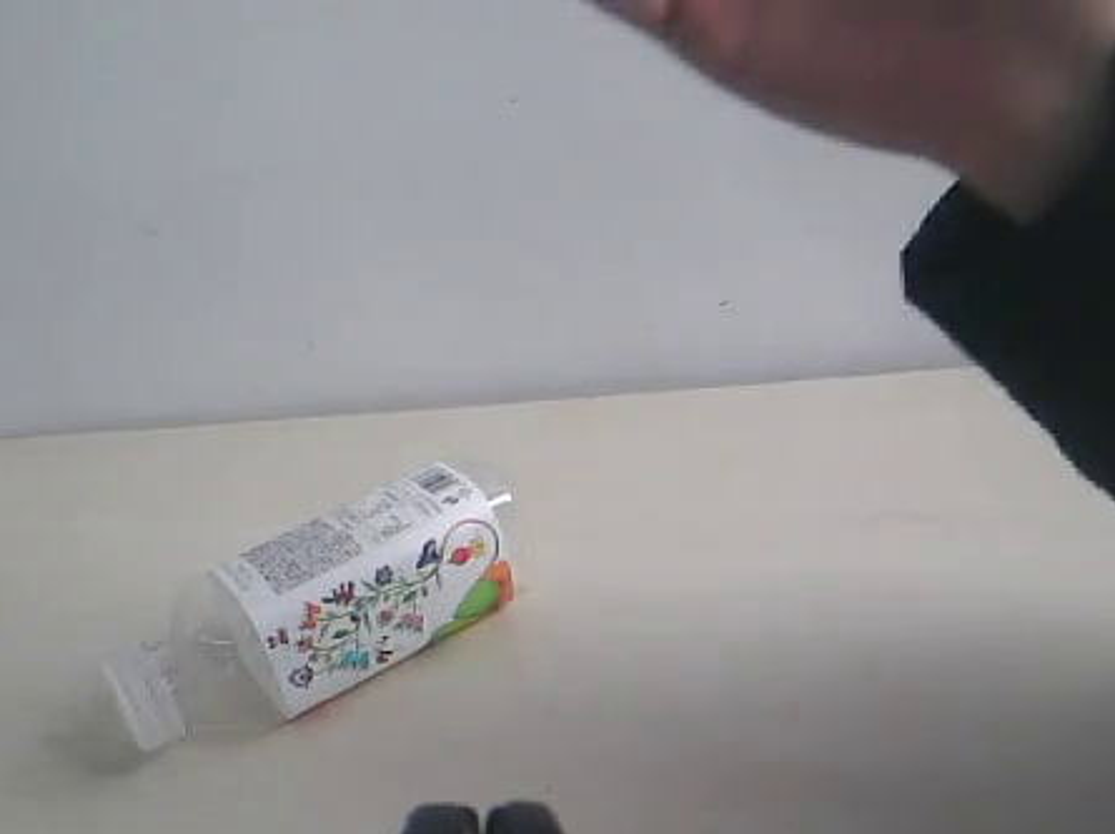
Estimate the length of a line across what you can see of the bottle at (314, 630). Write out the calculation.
Real size ~ 7.2 cm
Opposite edges: (268, 538), (346, 693)
Size in pixels = sqrt((346 - 268)**2 + (693 - 538)**2) = 174 px
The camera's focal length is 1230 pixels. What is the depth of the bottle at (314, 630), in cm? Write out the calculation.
Depth = focal length * real size / size in pixels = 1230 * 7.2 / 174 = 50.9 cm
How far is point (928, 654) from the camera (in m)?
0.464
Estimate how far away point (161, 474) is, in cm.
74.7
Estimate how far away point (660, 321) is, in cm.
69.0
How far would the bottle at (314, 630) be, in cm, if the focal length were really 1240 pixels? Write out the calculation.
Depth = focal length * real size / size in pixels = 1240 * 7.2 / 174 = 51.3 cm
